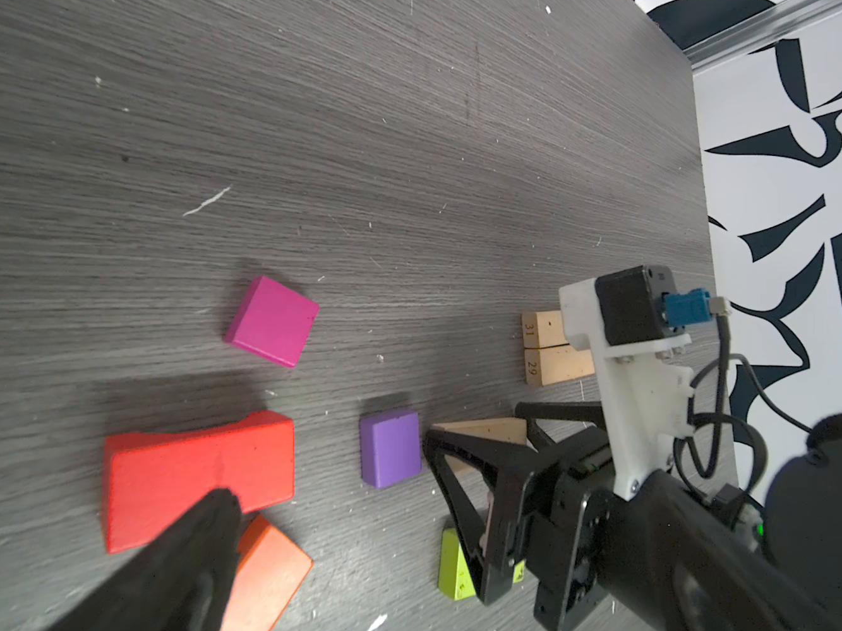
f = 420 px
> A time-of-flight sensor at the camera times light round trips. Which gives the longer round trip: the purple cube at pixel (391, 455) or the red block at pixel (160, 469)?
The purple cube
> Measuring sideways from the red block at pixel (160, 469), which edge of the frame, right or left, could a ruler reach in the shortest distance?
Left
> To place a caption next to the magenta cube at pixel (273, 322) inside the gap between the magenta cube at pixel (273, 322) and the gripper, should it sit to the left or right of the magenta cube at pixel (273, 322)?
Right
> Which way could the red block at pixel (160, 469) slide in the image and risk hitting the purple cube at pixel (391, 455), right or left?
Right
